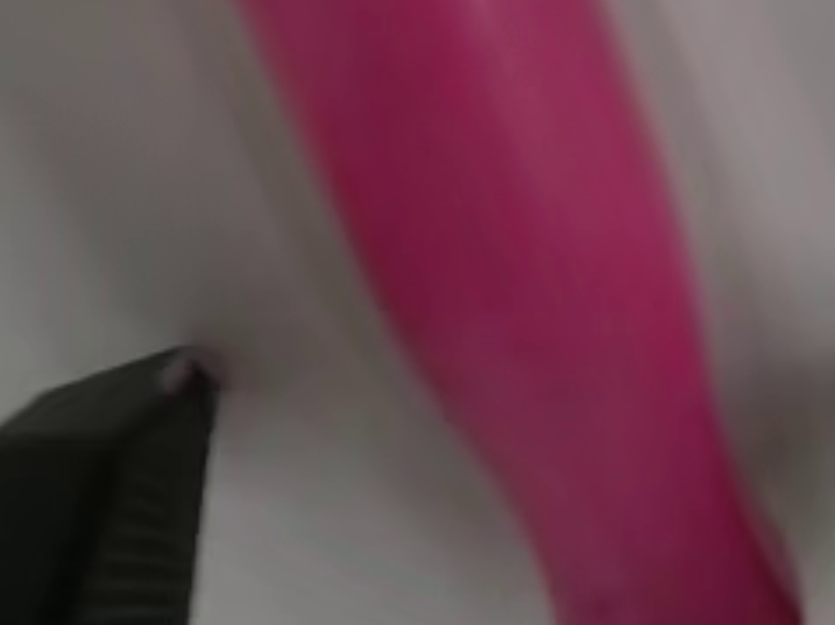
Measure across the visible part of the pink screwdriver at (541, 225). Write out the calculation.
True size ≈ 1.9 cm
Edge pixels: (381, 300), (657, 172)
Size in the image = √((657 − 381)² + (300 − 172)²) = 304 px
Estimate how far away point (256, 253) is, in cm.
9.4
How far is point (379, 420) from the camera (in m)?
0.099
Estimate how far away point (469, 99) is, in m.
0.078
